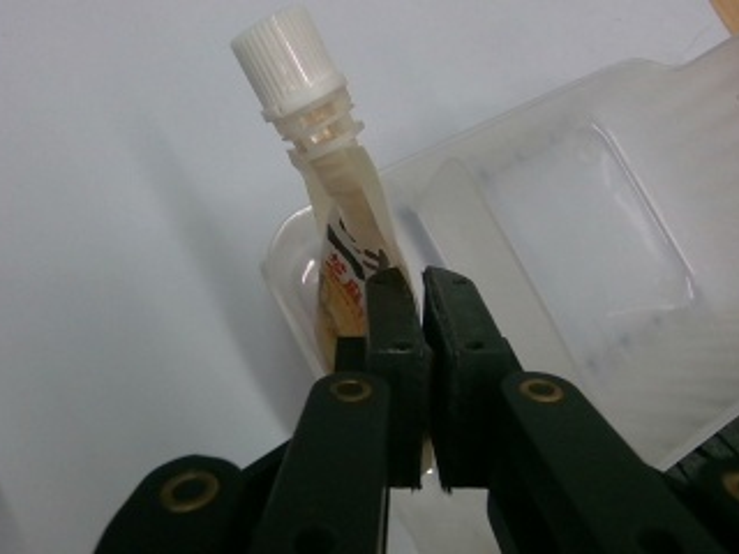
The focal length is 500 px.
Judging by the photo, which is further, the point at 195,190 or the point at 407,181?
the point at 407,181

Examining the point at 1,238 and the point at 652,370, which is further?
the point at 652,370

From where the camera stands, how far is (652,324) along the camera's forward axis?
0.281 meters

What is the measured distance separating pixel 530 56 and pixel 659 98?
7.8 cm

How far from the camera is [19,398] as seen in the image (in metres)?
0.219

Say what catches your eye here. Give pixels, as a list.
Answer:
- spouted sauce pouch (336,218)
- clear plastic bin (620,231)

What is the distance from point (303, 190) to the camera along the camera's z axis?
0.846ft

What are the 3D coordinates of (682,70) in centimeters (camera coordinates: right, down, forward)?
(15.2, -10.1, 24.1)

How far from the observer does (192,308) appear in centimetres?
23.8

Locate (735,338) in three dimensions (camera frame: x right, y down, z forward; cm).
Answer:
(19.7, 3.3, 26.8)

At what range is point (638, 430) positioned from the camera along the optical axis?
25.0 centimetres

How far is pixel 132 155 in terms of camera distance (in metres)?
0.245

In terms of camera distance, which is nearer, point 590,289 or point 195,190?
point 195,190

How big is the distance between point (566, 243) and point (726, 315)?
0.099 m

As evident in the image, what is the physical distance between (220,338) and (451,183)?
145 mm

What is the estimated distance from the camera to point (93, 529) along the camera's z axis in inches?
8.46

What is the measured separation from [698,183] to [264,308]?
0.239m

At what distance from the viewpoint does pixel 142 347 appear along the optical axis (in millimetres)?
231
